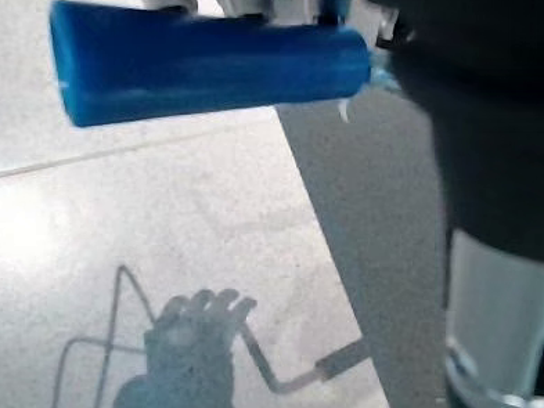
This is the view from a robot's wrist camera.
Measured from the camera, point (229, 249) is 47 cm away.
Measured from the camera, point (22, 13) is 48 cm away.
Measured from the camera, point (80, 38) is 10 cm away.
Measured from the camera, point (540, 310) is 8 cm away.
